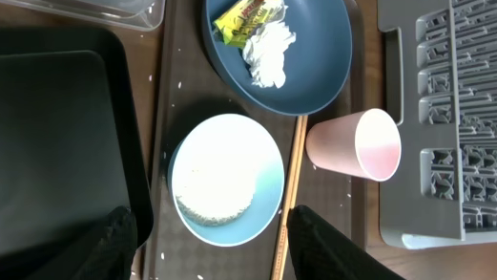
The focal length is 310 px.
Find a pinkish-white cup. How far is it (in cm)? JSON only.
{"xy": [354, 145], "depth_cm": 31.6}
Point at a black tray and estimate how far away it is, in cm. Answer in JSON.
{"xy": [17, 155], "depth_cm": 25.1}
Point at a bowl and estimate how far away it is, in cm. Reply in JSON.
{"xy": [318, 55], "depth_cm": 39.4}
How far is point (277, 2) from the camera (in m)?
0.341
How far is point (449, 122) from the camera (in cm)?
38.9
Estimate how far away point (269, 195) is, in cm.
31.5
